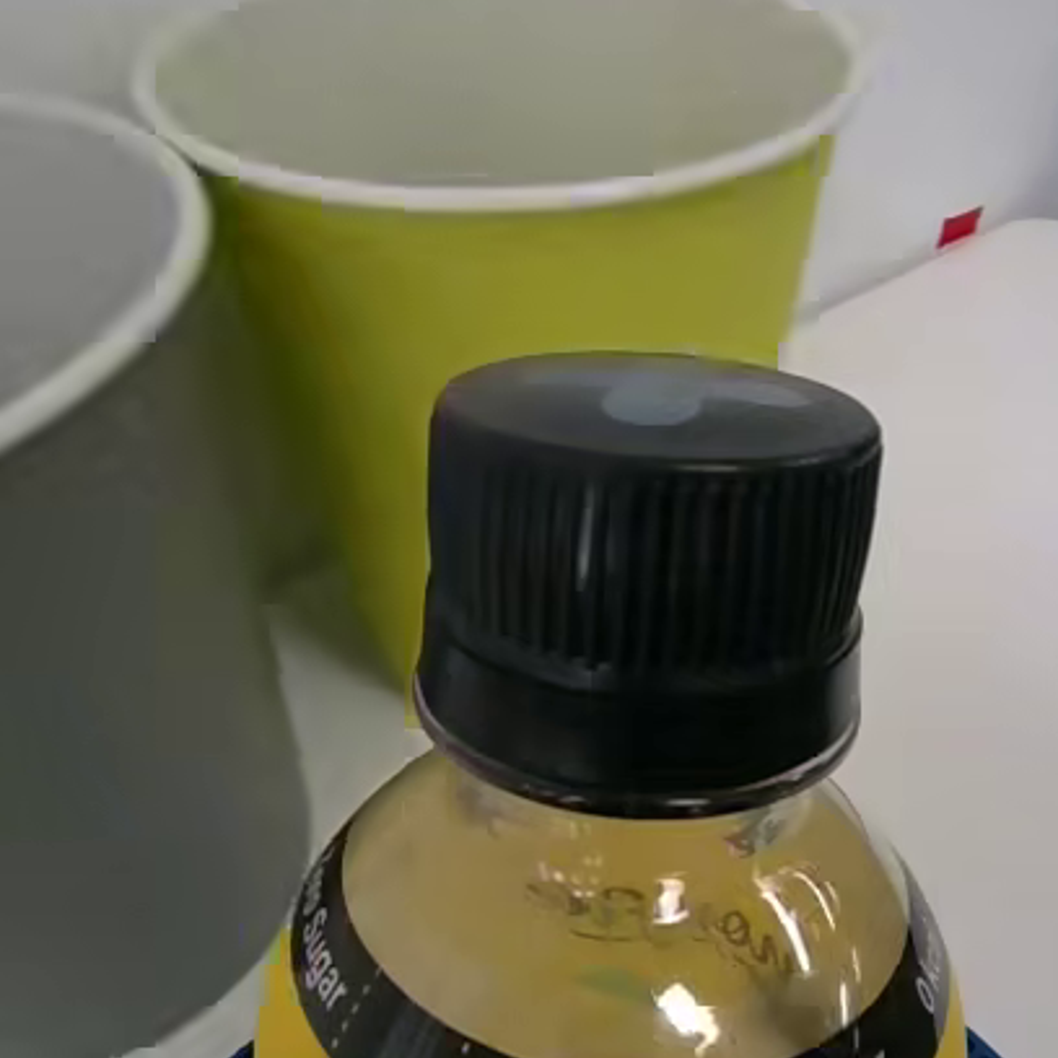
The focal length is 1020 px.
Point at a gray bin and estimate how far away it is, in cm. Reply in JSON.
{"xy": [97, 626], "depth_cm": 21.5}
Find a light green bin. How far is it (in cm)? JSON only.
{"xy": [509, 237], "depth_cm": 23.4}
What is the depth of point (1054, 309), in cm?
63.8
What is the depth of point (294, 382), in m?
0.296
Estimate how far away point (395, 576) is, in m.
0.351
